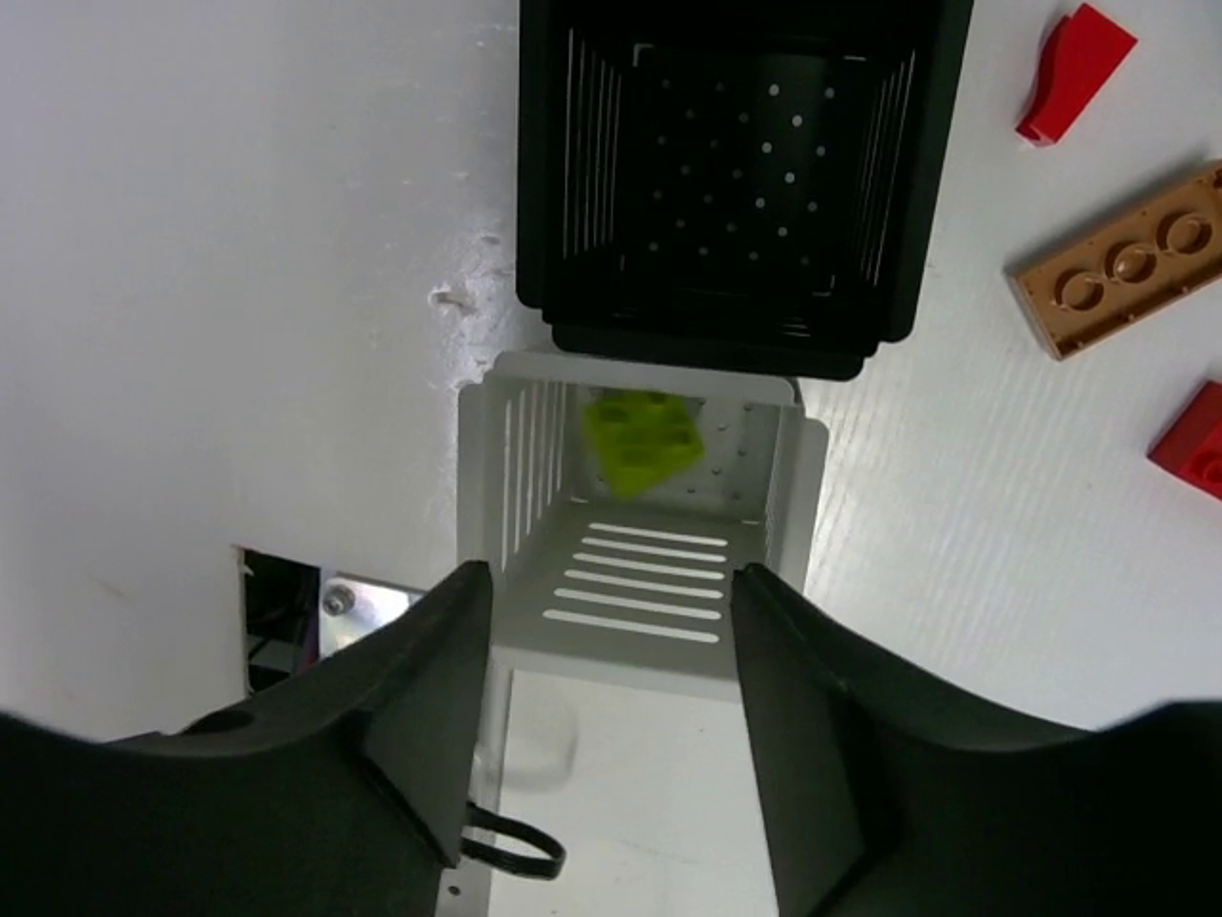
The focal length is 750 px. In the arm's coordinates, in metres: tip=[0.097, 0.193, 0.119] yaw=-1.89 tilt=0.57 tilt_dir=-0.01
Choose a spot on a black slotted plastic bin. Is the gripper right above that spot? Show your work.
Black slotted plastic bin: at (726, 190)
Spot straight below the gripper: (680, 418)
Error right in the picture ≈ 0.013 m
Error up in the picture ≈ 0.077 m
Picture right, in the arm's axes = (cos(yaw), sin(yaw)) = (cos(-1.89), sin(-1.89)) = (-0.314, -0.949)
Picture up, in the arm's axes = (-sin(yaw), cos(yaw)) = (0.949, -0.314)
Move = error right × picture right + error up × picture up = 0.013 × (-0.314, -0.949) + 0.077 × (0.949, -0.314) = (0.069, -0.037) m
Goal = tip + move = (0.097, 0.193) + (0.069, -0.037) = (0.166, 0.156) m
Length of the move = √(0.069² + (-0.037)²) = 0.078 m
Lined up (within 0.02 m)? 0.078 ≥ 0.02, so no
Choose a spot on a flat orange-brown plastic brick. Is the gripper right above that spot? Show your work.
Flat orange-brown plastic brick: at (1117, 264)
Spot straight below the gripper: (680, 418)
Error right in the picture ≈ 0.137 m
Error up in the picture ≈ 0.055 m
Picture right, in the arm's axes = (cos(yaw), sin(yaw)) = (cos(-1.89), sin(-1.89)) = (-0.314, -0.949)
Picture up, in the arm's axes = (-sin(yaw), cos(yaw)) = (0.949, -0.314)
Move = error right × picture right + error up × picture up = 0.137 × (-0.314, -0.949) + 0.055 × (0.949, -0.314) = (0.009, -0.147) m
Goal = tip + move = (0.097, 0.193) + (0.009, -0.147) = (0.106, 0.046) m
Length of the move = √(0.009² + (-0.147)²) = 0.147 m
Lined up (within 0.02 m)? 0.147 ≥ 0.02, so no
